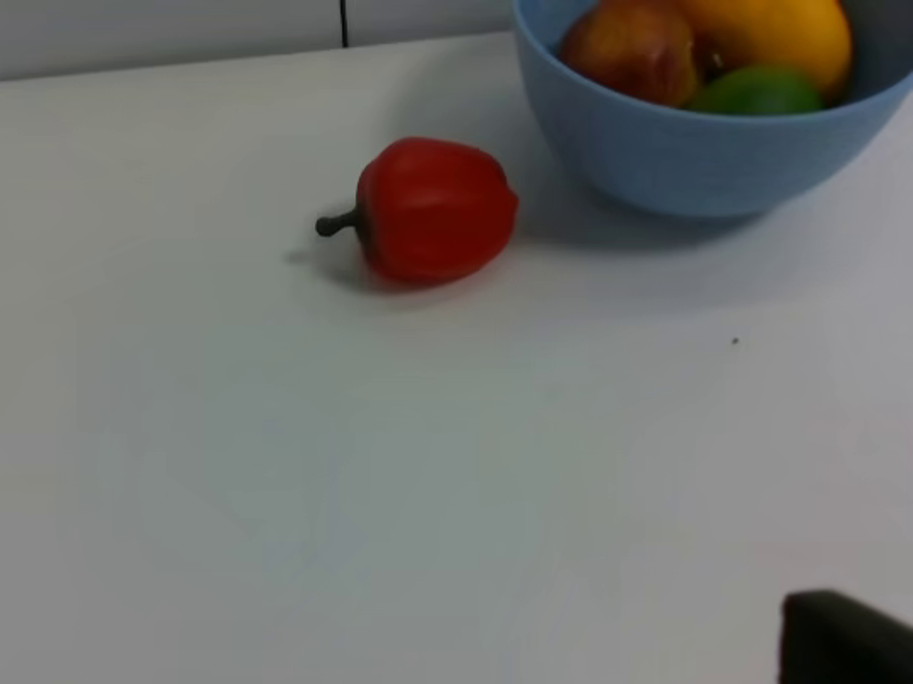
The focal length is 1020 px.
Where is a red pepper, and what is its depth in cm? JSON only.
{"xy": [434, 207], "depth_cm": 47.4}
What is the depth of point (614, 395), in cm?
46.6
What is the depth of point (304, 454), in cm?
44.4
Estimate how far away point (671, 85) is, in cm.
49.2
